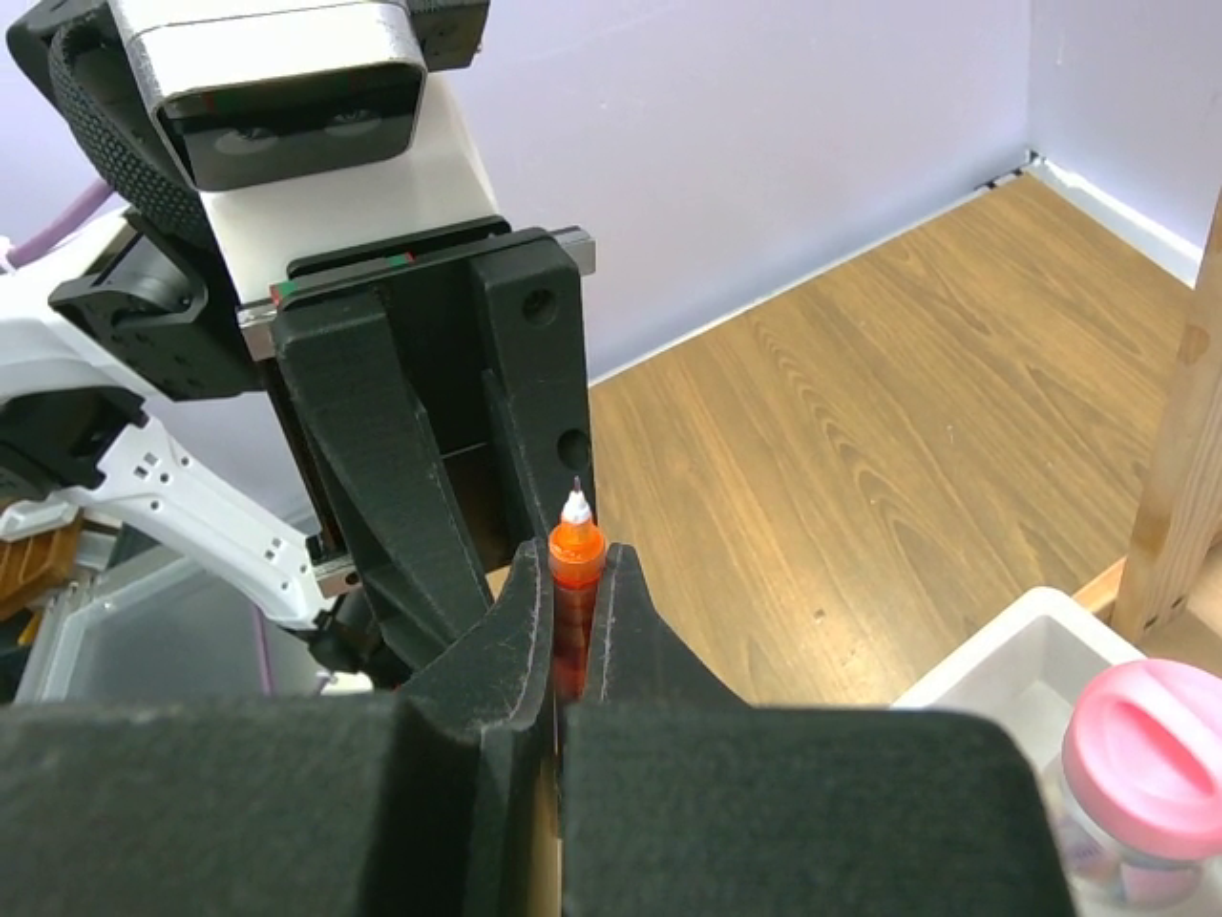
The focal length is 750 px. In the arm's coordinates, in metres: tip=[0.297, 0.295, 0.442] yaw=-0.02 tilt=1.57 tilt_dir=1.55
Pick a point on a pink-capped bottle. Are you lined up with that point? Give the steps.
Pink-capped bottle: pixel (1135, 778)
Going straight down, the gripper lands at: (853, 914)
Error right in the picture ≈ 0.101 m
Error up in the picture ≈ -0.026 m (as if seen from straight overhead; perspective puts the point's pixel above the landing spot)
Picture right, in the arm's axes = (cos(yaw), sin(yaw)) = (cos(-0.02), sin(-0.02)) = (1.000, -0.020)
Picture up, in the arm's axes = (-sin(yaw), cos(yaw)) = (0.020, 1.000)
Move = error right * picture right + error up * picture up = 0.101 * (1.000, -0.020) + (-0.026) * (0.020, 1.000) = (0.100, -0.028) m
Target = tip + move = (0.297, 0.295) + (0.100, -0.028) = (0.397, 0.267) m
Distance to move = sqrt(0.100^2 + (-0.028)^2) = 0.104 m
Lined up (within 0.02 m)? 0.104 >= 0.02, so no
